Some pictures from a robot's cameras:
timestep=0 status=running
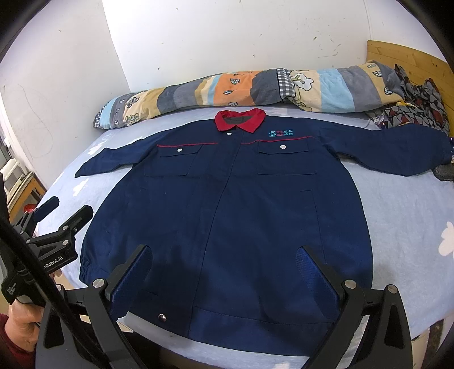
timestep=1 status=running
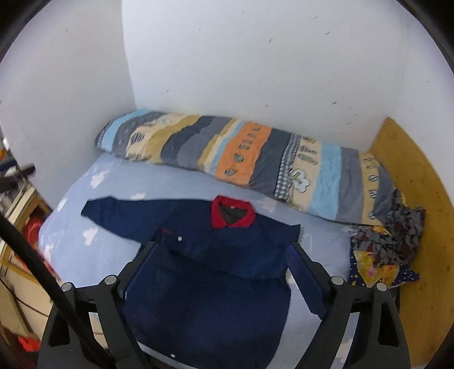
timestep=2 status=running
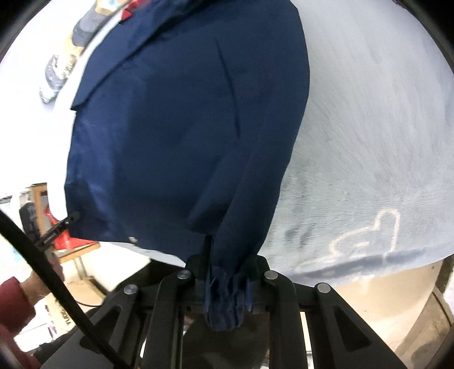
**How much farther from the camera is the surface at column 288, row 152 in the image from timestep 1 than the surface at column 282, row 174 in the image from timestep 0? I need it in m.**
0.444

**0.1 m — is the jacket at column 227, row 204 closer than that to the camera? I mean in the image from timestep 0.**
no

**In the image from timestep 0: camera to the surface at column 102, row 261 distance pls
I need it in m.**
0.263

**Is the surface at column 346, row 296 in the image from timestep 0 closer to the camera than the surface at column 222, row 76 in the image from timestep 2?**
yes

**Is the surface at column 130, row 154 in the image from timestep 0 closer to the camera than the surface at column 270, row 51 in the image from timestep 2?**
no

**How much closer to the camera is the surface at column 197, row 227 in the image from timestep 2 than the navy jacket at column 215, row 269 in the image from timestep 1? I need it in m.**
0.405

